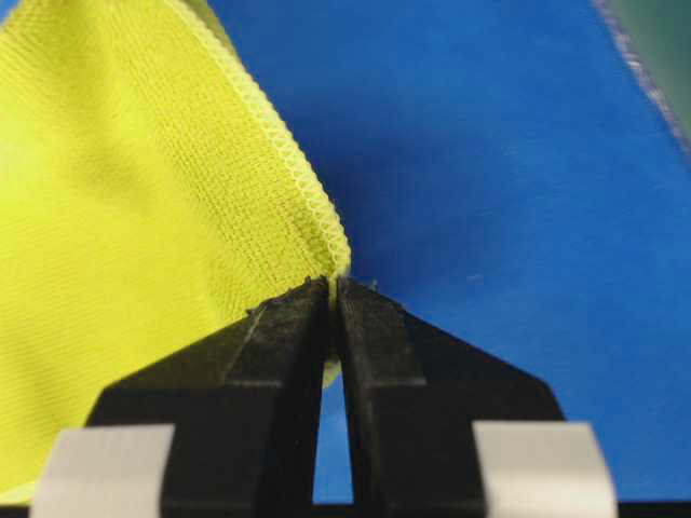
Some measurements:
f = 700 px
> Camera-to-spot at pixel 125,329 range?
22.1 cm
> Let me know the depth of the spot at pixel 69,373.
21.9 cm
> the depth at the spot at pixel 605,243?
27.2 cm
